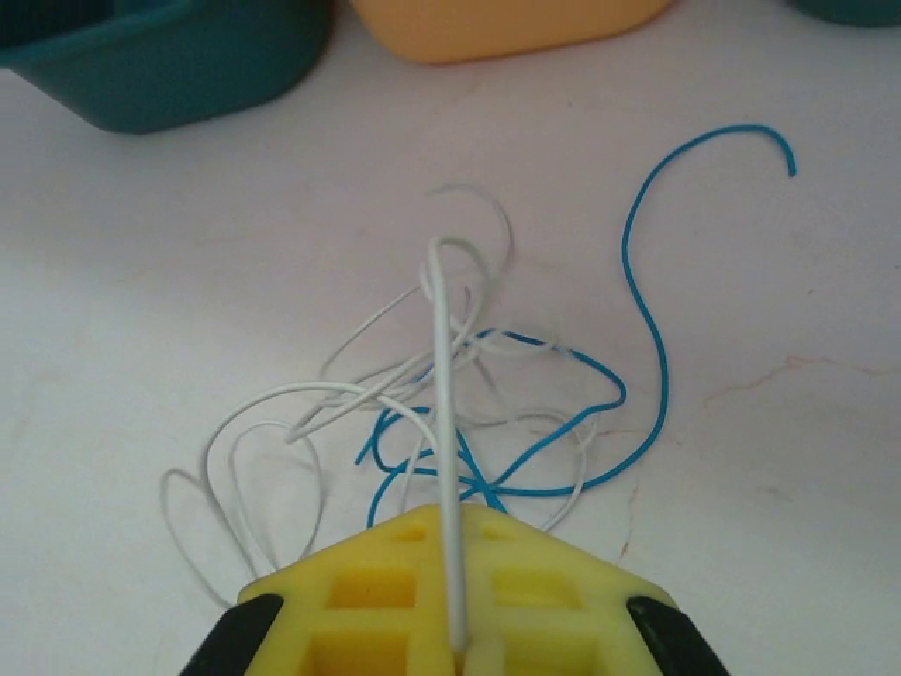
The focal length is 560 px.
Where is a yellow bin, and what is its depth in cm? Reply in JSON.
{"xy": [427, 31], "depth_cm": 21.8}
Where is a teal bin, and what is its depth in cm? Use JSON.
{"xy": [142, 66], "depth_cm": 22.9}
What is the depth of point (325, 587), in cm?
6.6
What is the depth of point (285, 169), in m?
0.250
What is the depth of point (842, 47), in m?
0.195
